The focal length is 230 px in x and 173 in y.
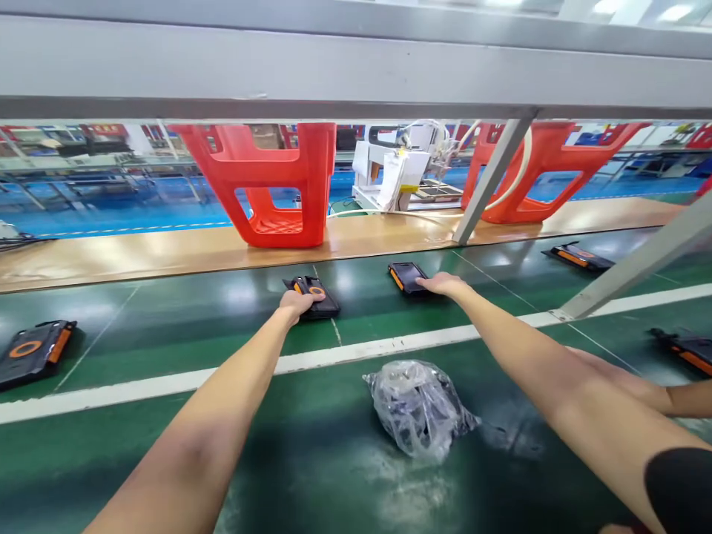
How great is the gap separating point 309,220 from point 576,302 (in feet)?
2.479

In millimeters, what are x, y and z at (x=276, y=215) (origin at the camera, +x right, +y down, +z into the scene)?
(-388, -333, 1098)

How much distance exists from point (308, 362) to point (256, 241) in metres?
0.573

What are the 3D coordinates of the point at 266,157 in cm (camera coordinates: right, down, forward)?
(-36.2, -58.2, 91.2)

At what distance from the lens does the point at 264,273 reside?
864 millimetres

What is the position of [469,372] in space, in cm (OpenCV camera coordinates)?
(21.9, 27.4, 47.2)

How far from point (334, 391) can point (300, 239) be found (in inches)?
23.39

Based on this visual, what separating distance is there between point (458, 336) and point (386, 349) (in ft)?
0.560

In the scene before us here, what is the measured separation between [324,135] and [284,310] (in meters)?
0.564

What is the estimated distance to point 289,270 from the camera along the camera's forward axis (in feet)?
2.791

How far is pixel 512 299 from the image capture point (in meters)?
0.703

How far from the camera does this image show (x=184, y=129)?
1.734 ft

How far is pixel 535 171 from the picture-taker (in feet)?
3.076

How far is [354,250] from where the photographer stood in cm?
113.5

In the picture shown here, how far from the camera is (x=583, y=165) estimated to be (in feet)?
3.026

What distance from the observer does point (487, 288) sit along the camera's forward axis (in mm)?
751

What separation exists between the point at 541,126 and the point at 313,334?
3.585ft

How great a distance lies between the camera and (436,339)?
519 mm
